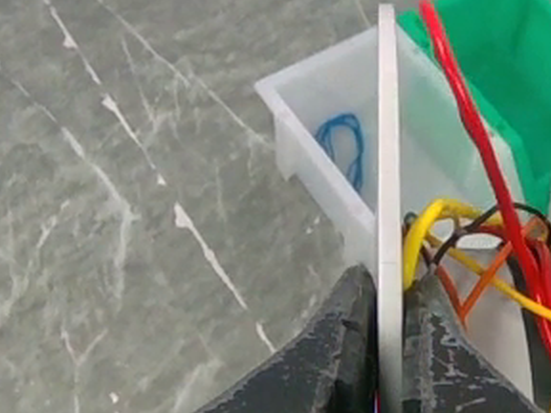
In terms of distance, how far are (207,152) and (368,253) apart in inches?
6.54

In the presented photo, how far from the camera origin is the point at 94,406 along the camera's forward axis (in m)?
0.560

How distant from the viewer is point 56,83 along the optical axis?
2.275 ft

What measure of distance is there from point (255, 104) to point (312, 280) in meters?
0.162

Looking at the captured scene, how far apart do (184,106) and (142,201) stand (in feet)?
0.300

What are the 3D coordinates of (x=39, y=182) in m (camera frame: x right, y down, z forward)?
(-0.168, -0.018, 0.646)

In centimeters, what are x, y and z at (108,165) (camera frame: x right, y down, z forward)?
(-12.1, -3.1, 65.1)

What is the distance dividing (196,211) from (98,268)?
78 millimetres

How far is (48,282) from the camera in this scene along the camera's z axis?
1.988ft

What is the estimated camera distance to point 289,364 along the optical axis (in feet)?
0.333

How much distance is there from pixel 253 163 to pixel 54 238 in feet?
0.494

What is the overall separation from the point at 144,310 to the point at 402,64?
255 mm

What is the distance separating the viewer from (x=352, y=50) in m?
0.608

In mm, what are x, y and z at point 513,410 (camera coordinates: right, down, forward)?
(25, 21, 83)

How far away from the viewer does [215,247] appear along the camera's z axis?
613 mm

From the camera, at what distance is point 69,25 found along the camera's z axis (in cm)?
72.3

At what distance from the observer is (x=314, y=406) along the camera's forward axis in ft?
0.284

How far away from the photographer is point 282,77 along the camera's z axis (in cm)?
59.0
